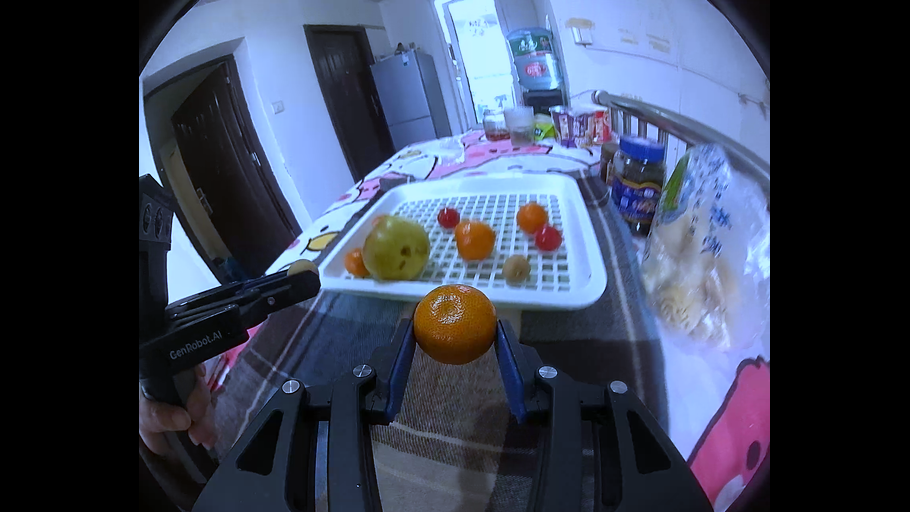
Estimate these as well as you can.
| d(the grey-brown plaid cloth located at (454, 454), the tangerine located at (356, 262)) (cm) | 22.0 |
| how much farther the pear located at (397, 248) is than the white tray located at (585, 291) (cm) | 5.2 |
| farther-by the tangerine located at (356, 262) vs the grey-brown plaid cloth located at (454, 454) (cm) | 13.9 |
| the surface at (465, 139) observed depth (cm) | 77.1 |
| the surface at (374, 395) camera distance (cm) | 6.8 |
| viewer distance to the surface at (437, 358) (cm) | 10.6 |
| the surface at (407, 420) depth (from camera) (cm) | 15.2 |
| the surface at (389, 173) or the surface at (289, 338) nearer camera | surface at (289, 338) |
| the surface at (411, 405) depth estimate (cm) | 16.2 |
